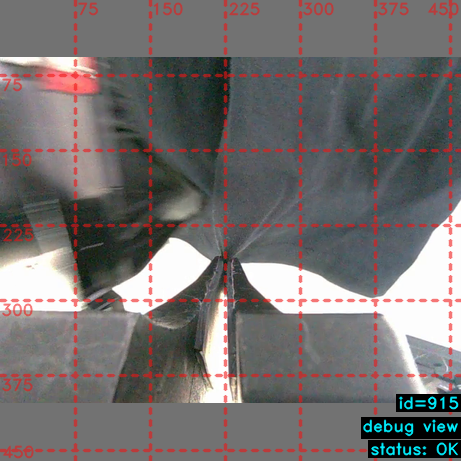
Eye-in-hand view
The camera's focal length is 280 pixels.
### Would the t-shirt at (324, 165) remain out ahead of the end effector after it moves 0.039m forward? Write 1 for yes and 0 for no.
1

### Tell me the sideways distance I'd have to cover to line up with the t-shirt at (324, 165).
Close to 0.058m right.

